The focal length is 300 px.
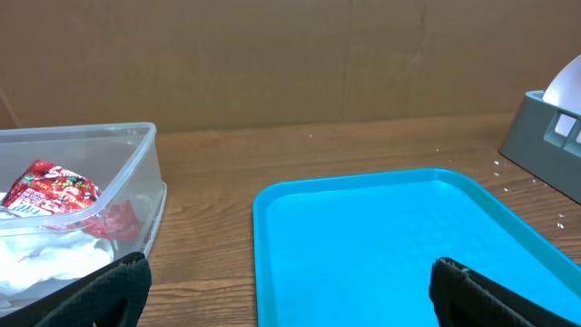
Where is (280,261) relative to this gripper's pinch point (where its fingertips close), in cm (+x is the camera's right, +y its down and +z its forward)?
(-1.2, 6.6, 20.9)

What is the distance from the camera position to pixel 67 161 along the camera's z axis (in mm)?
385

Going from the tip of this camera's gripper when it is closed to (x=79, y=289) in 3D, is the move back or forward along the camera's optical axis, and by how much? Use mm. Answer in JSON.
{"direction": "back", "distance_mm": 28}

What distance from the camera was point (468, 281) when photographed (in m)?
0.08

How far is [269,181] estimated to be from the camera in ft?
1.44

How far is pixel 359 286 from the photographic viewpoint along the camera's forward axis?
27.8 centimetres

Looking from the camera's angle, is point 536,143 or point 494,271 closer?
point 494,271

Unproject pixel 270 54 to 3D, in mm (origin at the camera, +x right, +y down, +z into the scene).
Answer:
(-41, -206, 549)

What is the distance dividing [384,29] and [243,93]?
0.29 m

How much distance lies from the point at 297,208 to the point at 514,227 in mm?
250

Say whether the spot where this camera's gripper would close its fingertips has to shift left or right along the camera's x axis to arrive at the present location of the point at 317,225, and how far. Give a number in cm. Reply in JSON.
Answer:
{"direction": "right", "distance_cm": 3.1}

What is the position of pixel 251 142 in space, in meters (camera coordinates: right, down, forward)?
(-0.075, -0.042, 0.552)

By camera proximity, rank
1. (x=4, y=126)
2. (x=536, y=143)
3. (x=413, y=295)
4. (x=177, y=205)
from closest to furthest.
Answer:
1. (x=413, y=295)
2. (x=177, y=205)
3. (x=536, y=143)
4. (x=4, y=126)

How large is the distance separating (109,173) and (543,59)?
33.54 inches

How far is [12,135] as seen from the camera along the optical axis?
35.4 cm

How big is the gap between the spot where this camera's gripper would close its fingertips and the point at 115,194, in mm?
209

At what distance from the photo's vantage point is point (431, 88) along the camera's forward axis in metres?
0.63

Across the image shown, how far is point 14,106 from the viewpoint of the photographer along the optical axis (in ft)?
1.80

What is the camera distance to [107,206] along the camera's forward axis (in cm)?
23.4

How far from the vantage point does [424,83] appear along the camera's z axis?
61.8 cm

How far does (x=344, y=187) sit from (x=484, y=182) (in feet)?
0.68

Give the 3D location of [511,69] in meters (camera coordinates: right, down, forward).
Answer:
(0.472, -0.205, 0.627)

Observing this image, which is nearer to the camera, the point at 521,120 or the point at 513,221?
the point at 513,221

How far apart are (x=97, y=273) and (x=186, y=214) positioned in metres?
0.32

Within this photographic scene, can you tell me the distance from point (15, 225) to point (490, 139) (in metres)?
0.67

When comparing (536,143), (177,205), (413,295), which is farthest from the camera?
(536,143)
